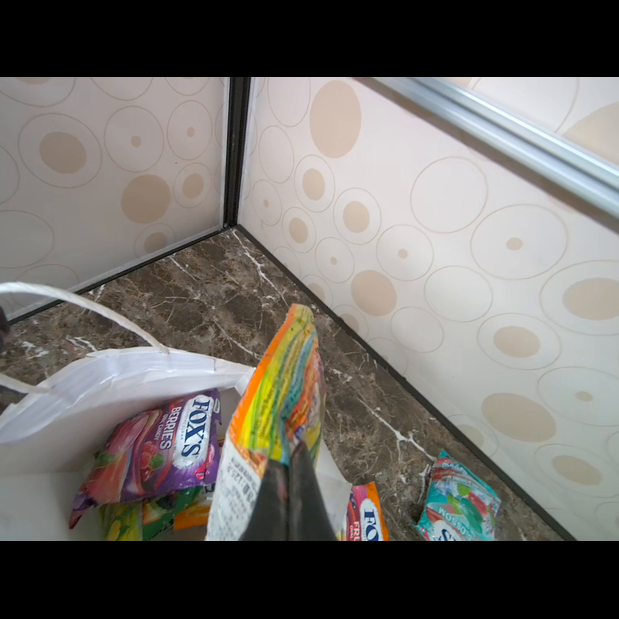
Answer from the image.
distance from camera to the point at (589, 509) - 51 centimetres
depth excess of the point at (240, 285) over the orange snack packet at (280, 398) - 51 centimetres
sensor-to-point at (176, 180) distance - 55 centimetres
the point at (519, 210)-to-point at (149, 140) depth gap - 9 centimetres
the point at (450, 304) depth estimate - 49 centimetres
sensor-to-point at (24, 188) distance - 36 centimetres
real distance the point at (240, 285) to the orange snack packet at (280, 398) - 53 centimetres
